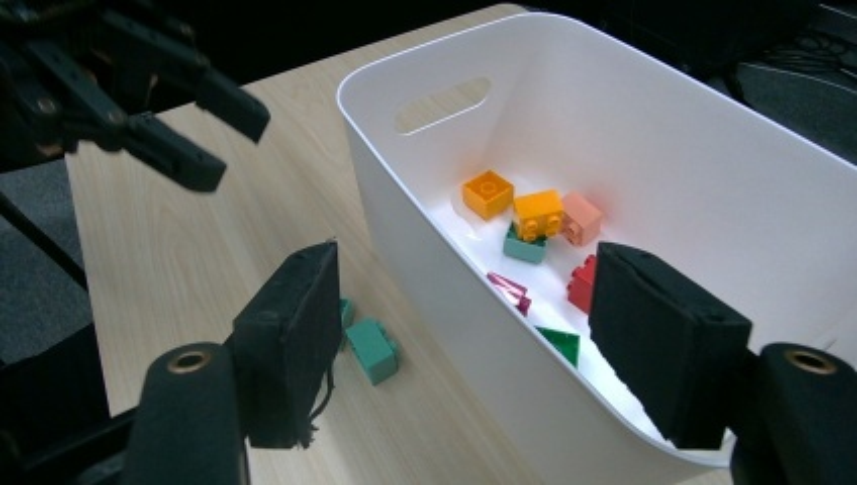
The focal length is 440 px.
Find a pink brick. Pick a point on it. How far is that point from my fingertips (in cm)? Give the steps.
Where the fingertips would meet: at (462, 275), depth ≈ 11.2 cm
Pink brick: at (583, 219), depth ≈ 33.3 cm
Forward = object depth − fingertip depth = 33.3 − 11.2 = 22.1 cm
Right of the fingertips ≈ 11.0 cm
Down from the fingertips ≈ -2.7 cm
Distance = √(forward² + right² + down²) = √(22.1² + 11.0² + (-2.7)²) = 24.8 cm
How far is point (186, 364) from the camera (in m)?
0.065
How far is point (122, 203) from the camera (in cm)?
40.1
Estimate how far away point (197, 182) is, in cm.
20.7
